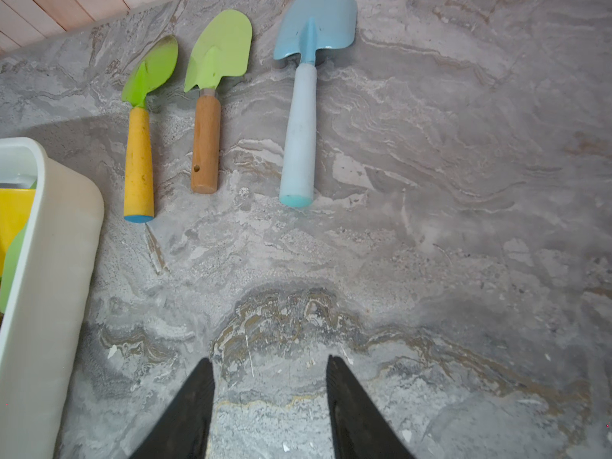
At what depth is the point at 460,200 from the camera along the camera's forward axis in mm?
182

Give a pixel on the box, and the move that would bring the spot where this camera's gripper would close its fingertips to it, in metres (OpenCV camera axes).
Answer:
(39, 278), offset (-0.193, -0.014, 0.077)

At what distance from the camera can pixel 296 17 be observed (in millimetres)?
218

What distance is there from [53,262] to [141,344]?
0.095 metres

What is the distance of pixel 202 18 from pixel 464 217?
1.025 ft

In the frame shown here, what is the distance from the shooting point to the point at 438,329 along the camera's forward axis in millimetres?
171

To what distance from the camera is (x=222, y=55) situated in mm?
230

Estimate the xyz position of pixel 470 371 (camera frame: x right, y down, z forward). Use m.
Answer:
(0.094, 0.077, 0.164)

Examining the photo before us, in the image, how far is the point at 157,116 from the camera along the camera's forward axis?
254mm

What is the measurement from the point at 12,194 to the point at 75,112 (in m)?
0.123

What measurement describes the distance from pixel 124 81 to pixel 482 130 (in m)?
0.357

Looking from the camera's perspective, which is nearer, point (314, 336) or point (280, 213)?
point (314, 336)

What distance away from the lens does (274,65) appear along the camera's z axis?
234 mm

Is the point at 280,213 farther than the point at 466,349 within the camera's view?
Yes

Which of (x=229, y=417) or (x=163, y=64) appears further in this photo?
(x=163, y=64)

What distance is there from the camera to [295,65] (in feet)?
0.753

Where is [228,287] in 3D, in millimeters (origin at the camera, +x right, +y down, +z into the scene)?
(-65, 44, 202)

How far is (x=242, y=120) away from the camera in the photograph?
0.230 m
